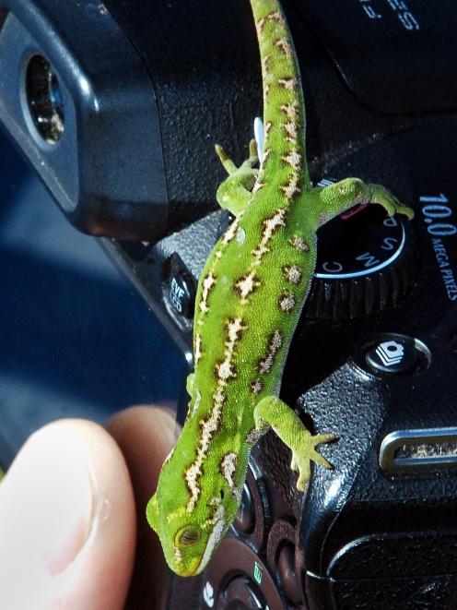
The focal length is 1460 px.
The distance between the lens and the camera button at pixel column 393, row 355 is nine inches.
Along the camera's viewing axis, the camera mode dial at pixel column 361, row 264 is nine inches out.
